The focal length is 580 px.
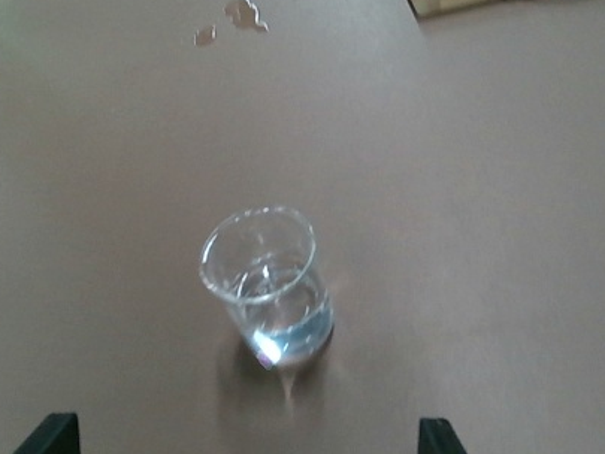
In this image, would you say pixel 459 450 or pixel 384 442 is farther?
pixel 384 442

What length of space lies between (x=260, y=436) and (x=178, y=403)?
0.141ft

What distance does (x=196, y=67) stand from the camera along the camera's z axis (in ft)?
1.417

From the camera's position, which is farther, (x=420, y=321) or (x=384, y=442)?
(x=420, y=321)

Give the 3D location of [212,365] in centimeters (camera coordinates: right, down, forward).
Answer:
(-4.2, 6.5, 27.1)

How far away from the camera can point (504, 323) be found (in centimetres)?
25.5

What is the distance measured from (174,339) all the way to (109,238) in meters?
0.088

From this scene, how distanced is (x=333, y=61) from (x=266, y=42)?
0.208ft

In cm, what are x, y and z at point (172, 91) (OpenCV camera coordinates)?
(-9.5, -9.9, 41.8)

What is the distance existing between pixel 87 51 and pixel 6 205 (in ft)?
0.560

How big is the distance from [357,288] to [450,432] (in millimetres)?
144

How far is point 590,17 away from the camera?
14.75 inches

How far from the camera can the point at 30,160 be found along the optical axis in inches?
15.80

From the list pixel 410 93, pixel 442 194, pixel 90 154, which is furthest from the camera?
pixel 90 154

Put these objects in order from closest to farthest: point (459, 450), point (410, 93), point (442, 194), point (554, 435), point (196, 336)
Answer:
point (459, 450) < point (554, 435) < point (196, 336) < point (442, 194) < point (410, 93)

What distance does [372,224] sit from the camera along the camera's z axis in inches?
11.98

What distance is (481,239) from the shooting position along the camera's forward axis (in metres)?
0.285

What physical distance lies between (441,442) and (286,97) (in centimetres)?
29.0

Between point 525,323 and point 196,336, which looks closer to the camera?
point 525,323

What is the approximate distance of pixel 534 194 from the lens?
0.295 m

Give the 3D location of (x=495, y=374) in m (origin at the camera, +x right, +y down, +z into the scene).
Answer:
(0.080, 0.061, 0.242)

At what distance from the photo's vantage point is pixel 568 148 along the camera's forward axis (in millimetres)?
310

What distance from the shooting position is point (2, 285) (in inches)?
13.05
